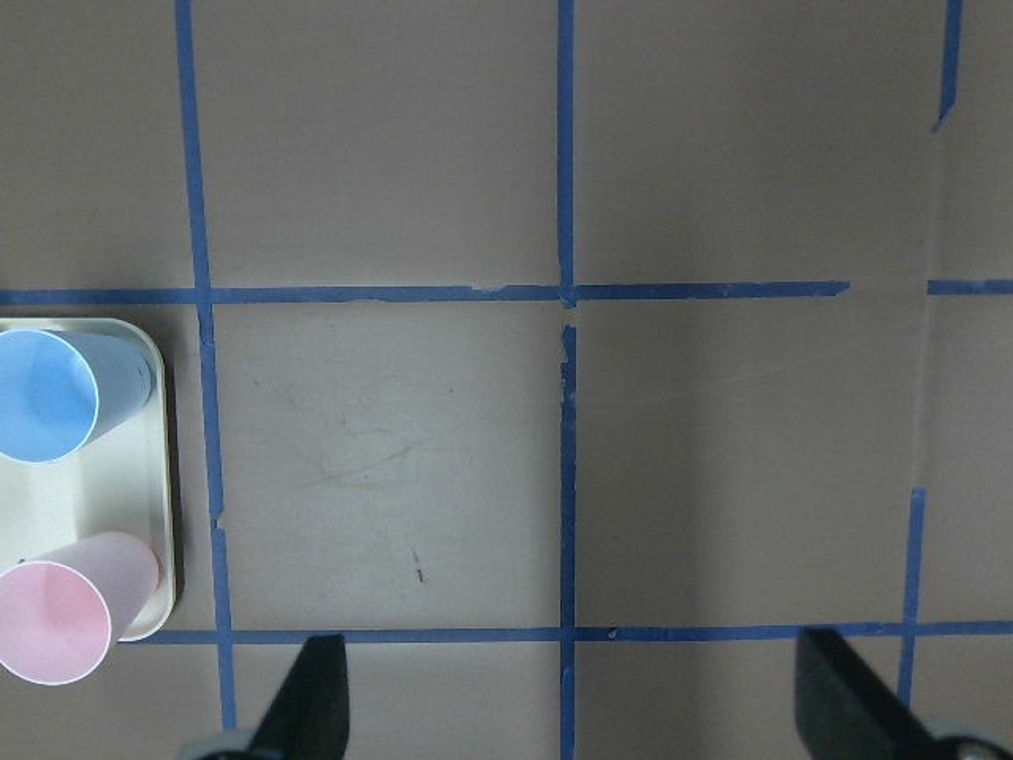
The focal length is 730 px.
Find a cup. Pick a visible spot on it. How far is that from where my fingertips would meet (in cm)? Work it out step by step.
Where the fingertips would meet: at (567, 646), depth ≈ 16.0 cm
Cup: at (72, 600), depth ≈ 48.1 cm
Forward = object depth − fingertip depth = 48.1 − 16.0 = 32.1 cm
Right of the fingertips ≈ -30.1 cm
Down from the fingertips ≈ 8.6 cm
Total distance = √(forward² + right² + down²) = √(32.1² + (-30.1)² + 8.6²) = 44.8 cm
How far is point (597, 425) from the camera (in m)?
0.496
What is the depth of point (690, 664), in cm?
51.9
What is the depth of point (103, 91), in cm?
46.5
